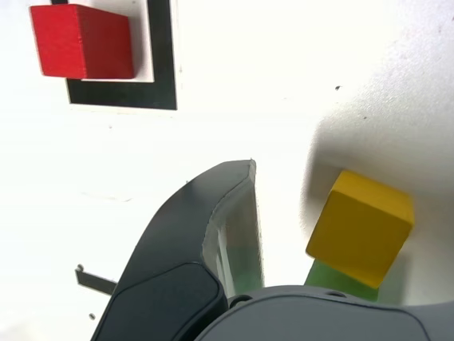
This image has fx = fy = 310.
Query: Before the grasp: does the yellow cube at pixel 362,229 fit within a 2 centimetres grip aperture?
A: Yes
B: No
Result: B
Query: depth of the thin black strip at pixel 156,95
A: 10.4 centimetres
B: 21.7 centimetres
Result: B
Query: which is deeper the yellow cube at pixel 362,229 or the red cube at pixel 84,41
A: the red cube
B: the yellow cube
Result: A
